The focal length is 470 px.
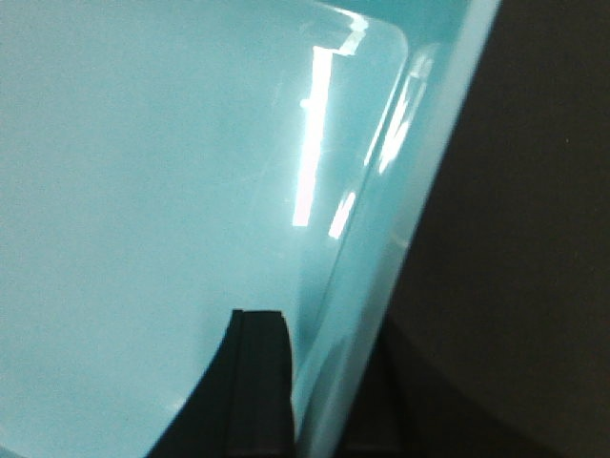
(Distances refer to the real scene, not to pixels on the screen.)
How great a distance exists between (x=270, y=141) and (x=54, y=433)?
14.6 centimetres

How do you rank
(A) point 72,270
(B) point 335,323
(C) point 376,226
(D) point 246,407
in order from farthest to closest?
1. (A) point 72,270
2. (C) point 376,226
3. (B) point 335,323
4. (D) point 246,407

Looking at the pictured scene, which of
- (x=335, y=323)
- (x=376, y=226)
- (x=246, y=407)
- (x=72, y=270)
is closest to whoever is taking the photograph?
(x=246, y=407)

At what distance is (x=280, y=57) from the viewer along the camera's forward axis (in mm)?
171

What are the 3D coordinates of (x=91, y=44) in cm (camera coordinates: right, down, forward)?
(-8.0, -6.4, 17.9)

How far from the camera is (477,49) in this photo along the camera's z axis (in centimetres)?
20.2

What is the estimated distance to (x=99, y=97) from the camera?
17.9cm

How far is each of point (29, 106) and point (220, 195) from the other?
8.3cm

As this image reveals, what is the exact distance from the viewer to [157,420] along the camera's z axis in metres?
0.19

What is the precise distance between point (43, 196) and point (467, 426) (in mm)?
175

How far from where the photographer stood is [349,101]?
0.17 m

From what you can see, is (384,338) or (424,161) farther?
(424,161)

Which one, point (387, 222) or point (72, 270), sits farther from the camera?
point (72, 270)

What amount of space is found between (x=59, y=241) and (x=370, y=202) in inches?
4.80

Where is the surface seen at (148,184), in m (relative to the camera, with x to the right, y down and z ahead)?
(-0.060, -0.011, 0.179)

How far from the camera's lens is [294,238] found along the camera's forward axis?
0.18 meters

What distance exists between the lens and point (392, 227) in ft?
0.52

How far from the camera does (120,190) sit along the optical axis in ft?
0.59

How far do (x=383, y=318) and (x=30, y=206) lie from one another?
0.512 ft

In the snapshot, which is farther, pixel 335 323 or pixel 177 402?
pixel 177 402

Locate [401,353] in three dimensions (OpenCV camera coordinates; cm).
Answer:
(1.8, 2.6, 8.7)

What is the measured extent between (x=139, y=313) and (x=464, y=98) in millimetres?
167

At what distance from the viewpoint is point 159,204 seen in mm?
180
